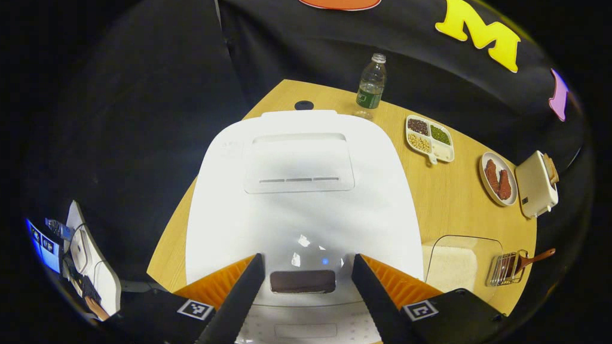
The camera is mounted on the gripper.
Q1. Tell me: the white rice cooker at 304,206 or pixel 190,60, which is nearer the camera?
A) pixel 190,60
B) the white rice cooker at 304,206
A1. B)

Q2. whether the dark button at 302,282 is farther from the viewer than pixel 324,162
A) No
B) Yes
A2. A)

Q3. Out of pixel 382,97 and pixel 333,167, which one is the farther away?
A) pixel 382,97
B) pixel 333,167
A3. A)

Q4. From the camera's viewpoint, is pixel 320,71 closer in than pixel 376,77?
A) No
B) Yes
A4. A)

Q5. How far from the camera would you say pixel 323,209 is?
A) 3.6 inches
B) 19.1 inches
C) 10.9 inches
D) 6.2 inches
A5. D)

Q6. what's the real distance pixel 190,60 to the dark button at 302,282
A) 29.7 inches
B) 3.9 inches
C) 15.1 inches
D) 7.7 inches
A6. A)

